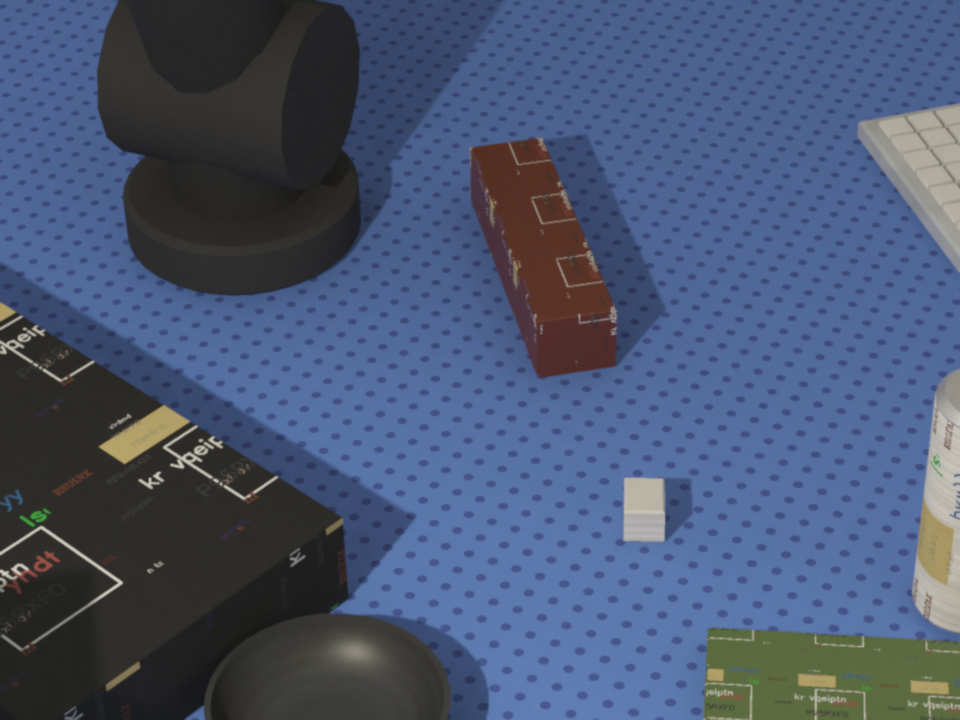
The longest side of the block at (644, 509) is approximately 0.03m.
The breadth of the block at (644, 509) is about 0.02m.
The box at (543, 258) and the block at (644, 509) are 0.20m apart.
